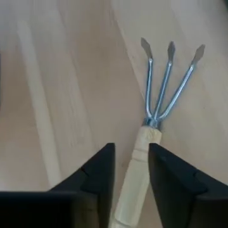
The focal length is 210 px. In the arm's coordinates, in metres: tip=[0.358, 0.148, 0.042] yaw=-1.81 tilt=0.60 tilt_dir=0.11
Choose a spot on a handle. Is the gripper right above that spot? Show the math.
Handle: pixel (135, 180)
Going straight down, the gripper lands at: (138, 153)
Offset right in the picture ≈ -0.003 m
Offset up in the picture ≈ -0.019 m
Picture right, in the arm's axes = (cos(yaw), sin(yaw)) = (cos(-1.81), sin(-1.81)) = (-0.237, -0.972)
Picture up, in the arm's axes = (-sin(yaw), cos(yaw)) = (0.972, -0.237)
Move = offset right × picture right + offset up × picture up = -0.003 × (-0.237, -0.972) + (-0.019) × (0.972, -0.237) = (-0.018, 0.007) m
Target = tip + move = (0.358, 0.148) + (-0.018, 0.007) = (0.340, 0.155) m
Distance to move = √((-0.018)² + 0.007²) = 0.019 m
Lined up (within 0.02 m)? 0.019 < 0.02, so yes
